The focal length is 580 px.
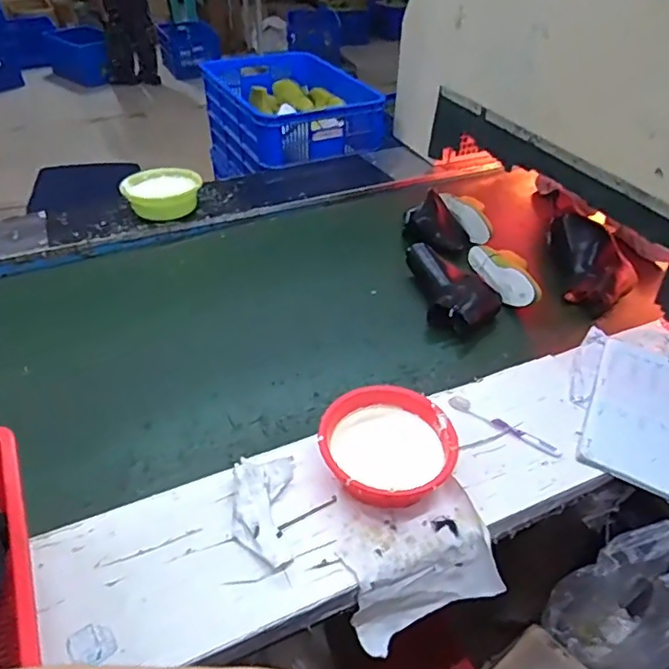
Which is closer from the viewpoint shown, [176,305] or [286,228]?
[176,305]

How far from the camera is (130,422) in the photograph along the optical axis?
3.146 feet

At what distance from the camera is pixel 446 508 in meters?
0.806

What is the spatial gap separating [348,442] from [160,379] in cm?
38.1

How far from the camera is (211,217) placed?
4.787ft

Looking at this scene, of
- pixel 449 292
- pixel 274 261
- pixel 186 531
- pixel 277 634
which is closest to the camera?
pixel 277 634

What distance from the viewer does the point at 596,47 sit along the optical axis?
1.110m

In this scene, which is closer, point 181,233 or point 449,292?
point 449,292

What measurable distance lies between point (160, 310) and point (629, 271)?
39.42 inches

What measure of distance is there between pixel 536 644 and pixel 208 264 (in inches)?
38.61

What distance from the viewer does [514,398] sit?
97.1cm

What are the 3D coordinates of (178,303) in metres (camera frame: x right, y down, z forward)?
(-0.326, -0.066, 1.207)

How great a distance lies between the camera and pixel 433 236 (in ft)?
4.518

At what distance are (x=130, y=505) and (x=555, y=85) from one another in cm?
115.5

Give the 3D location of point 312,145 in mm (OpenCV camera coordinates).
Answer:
(-68, -571, 1737)

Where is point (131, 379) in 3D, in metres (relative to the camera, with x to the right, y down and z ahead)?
(-0.370, 0.083, 1.049)

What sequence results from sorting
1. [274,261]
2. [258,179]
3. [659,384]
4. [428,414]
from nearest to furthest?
[428,414] < [659,384] < [274,261] < [258,179]

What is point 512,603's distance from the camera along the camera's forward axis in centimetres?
137.2

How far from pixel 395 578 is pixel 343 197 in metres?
1.073

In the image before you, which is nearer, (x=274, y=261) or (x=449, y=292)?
(x=449, y=292)

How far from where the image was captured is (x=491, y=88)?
1.405 meters

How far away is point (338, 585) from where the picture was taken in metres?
0.726

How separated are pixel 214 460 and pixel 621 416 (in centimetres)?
65.3
